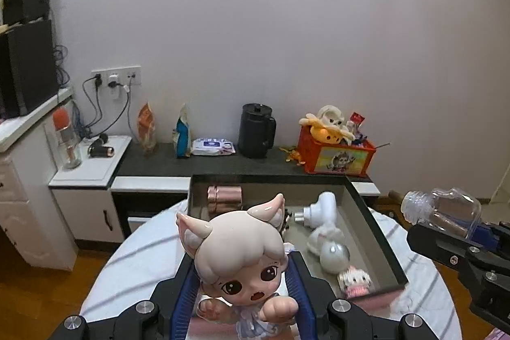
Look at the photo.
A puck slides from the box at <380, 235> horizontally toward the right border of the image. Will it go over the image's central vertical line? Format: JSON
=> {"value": "no"}
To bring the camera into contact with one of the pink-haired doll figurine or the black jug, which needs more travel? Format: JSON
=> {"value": "the black jug"}
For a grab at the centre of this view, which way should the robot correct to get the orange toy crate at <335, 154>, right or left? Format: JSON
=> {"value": "right"}
